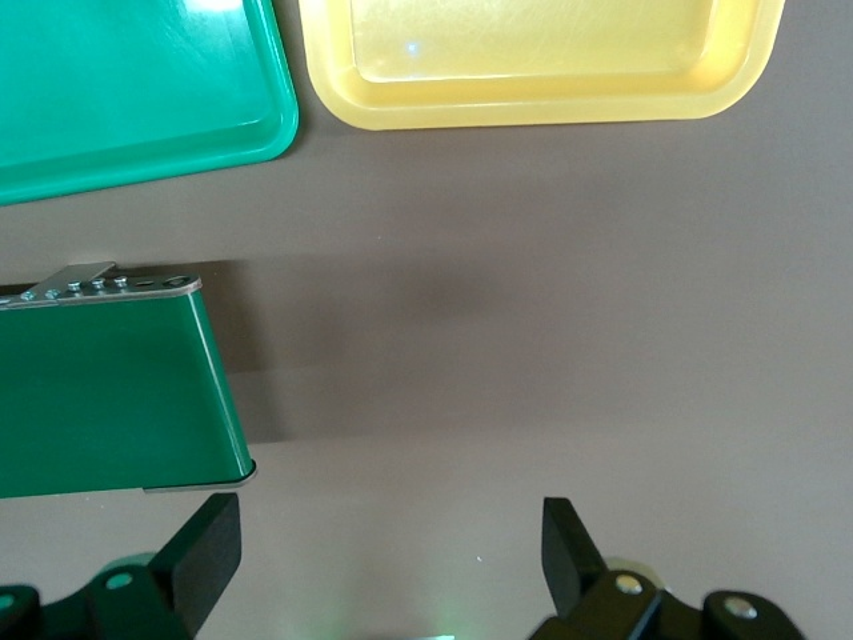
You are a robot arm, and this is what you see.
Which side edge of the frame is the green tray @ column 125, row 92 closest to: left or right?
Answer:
left
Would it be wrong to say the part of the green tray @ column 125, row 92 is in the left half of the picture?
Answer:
no
